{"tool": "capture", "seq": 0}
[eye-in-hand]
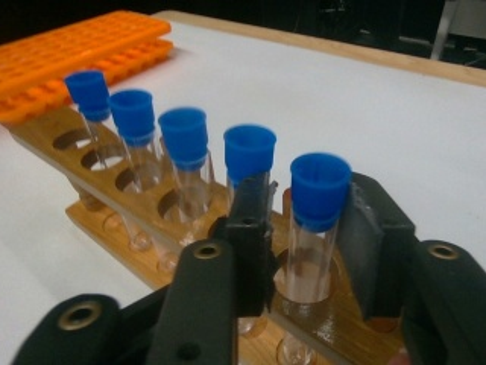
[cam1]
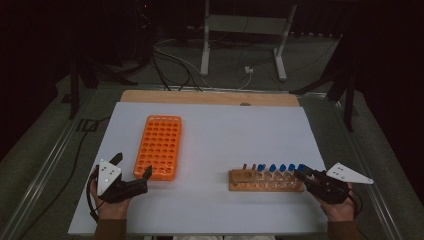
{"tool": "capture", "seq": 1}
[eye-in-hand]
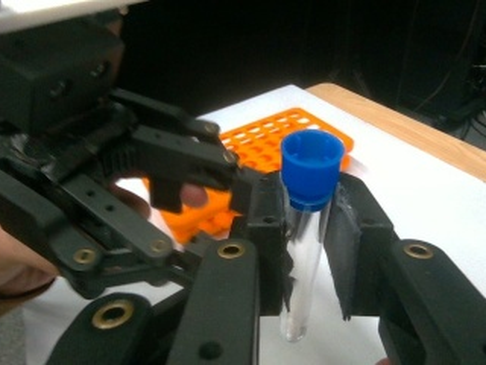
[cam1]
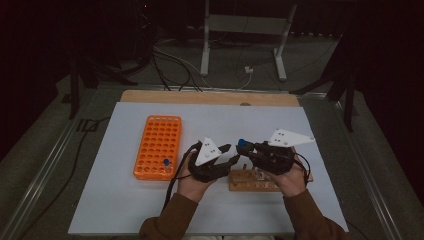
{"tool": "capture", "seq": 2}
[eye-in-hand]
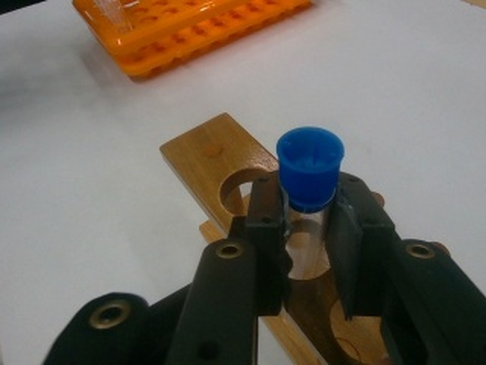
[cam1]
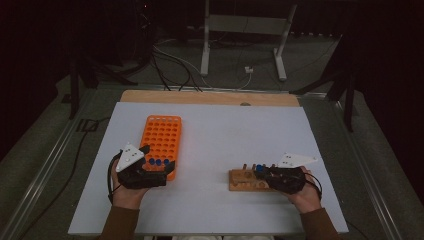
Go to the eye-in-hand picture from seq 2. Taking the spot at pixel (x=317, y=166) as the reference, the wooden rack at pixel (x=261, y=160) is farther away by 6 centimetres.
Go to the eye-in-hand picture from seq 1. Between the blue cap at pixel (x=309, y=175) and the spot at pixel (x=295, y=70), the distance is 153 centimetres.
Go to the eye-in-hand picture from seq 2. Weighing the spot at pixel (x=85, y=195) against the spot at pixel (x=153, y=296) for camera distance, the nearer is the spot at pixel (x=153, y=296).
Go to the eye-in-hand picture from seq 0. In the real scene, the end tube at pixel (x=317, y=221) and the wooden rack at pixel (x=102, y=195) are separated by 11 centimetres, point to point.
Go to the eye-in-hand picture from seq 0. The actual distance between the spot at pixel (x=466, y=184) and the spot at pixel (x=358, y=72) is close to 22 centimetres.
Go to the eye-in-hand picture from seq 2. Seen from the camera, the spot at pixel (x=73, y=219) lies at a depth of 24 centimetres.
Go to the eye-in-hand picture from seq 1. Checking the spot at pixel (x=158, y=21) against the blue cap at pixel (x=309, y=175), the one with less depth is the blue cap at pixel (x=309, y=175).
